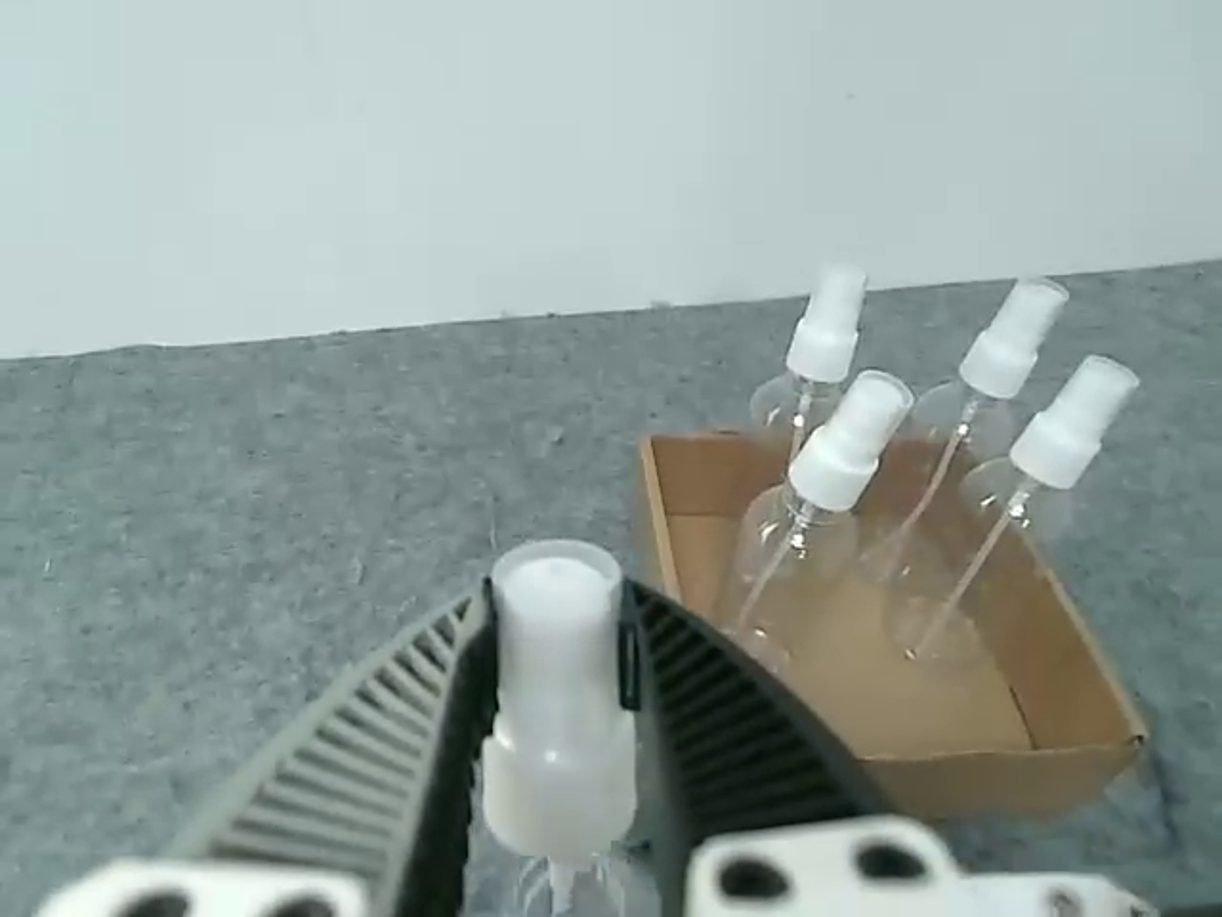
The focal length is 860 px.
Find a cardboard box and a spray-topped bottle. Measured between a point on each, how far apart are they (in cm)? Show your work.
Cardboard box: at (1024, 730), depth ~ 34.3 cm
Spray-topped bottle: at (795, 402), depth ~ 33.4 cm
Offset in the image plane ~ 15.9 cm
Depth offset = 34.3 - 33.4 = 0.9 cm
Straight-line distance = sqrt(offset in the image plane**2 + depth offset**2) = sqrt(15.9**2 + 0.9**2) = 15.9 cm
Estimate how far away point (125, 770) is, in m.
0.31
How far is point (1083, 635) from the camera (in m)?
0.32
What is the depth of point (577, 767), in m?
0.14
